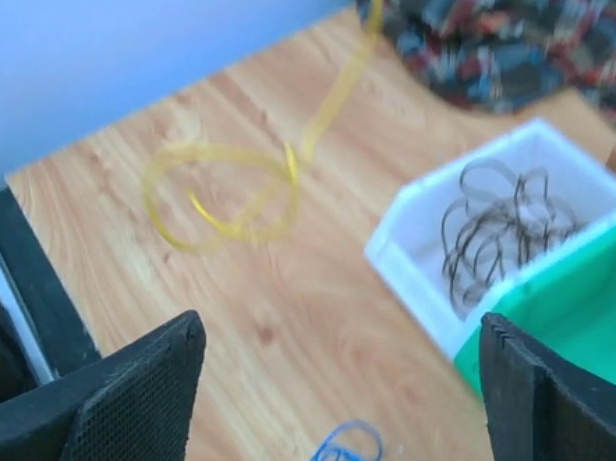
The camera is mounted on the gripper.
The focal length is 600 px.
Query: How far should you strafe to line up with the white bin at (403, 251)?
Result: Right by 3.6 centimetres
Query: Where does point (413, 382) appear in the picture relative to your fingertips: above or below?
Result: Below
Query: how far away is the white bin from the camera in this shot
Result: Approximately 51.0 centimetres
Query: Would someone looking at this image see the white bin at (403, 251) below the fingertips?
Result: No
